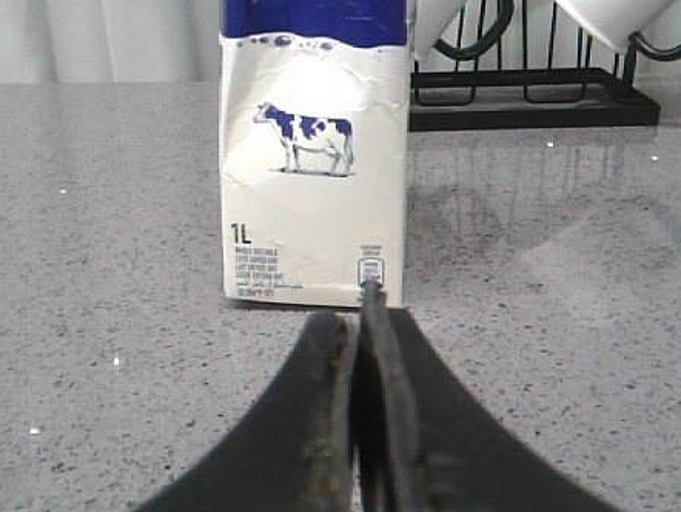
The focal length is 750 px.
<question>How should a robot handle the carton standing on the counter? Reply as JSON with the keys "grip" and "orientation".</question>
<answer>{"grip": "gentle but firm on the sides, so it is not crushed", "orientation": "keep upright to avoid spilling"}</answer>
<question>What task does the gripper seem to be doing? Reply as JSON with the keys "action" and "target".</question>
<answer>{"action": "approaching, probably to grasp", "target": "carton"}</answer>
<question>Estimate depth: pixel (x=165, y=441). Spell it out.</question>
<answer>Twenty-five centimetres</answer>
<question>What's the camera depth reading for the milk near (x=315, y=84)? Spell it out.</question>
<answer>Twenty-eight centimetres</answer>
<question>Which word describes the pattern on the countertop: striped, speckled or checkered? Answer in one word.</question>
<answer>Speckled</answer>
